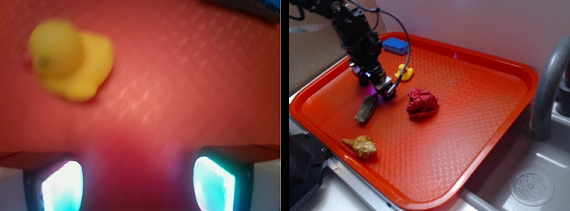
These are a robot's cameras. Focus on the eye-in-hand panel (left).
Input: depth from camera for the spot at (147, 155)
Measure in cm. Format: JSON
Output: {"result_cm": 8.6}
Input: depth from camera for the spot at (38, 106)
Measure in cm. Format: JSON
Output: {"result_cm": 8.8}
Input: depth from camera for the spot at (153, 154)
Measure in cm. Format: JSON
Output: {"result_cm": 8.7}
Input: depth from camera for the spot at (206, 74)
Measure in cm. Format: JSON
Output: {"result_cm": 9.3}
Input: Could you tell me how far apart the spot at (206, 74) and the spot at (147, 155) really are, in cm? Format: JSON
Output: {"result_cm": 6.4}
